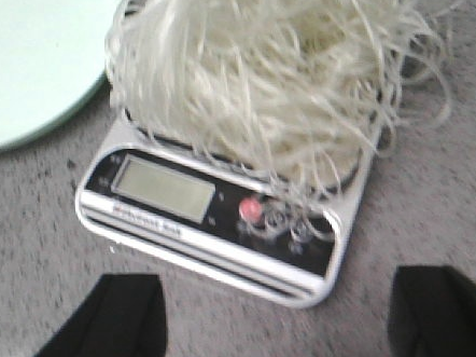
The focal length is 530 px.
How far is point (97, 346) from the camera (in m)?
0.09
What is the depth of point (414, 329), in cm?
9.4
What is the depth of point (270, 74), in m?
0.24
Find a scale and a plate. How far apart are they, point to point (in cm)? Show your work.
Scale: pixel (209, 219), depth: about 28.5 cm
Plate: pixel (21, 9), depth: about 37.4 cm
Gap across the image: about 19.7 cm
Depth gap = 37.4 - 28.5 = 8.9 cm
Straight-line distance = sqrt(gap across the image^2 + depth gap^2) = sqrt(19.7^2 + 8.9^2) = 21.6 cm
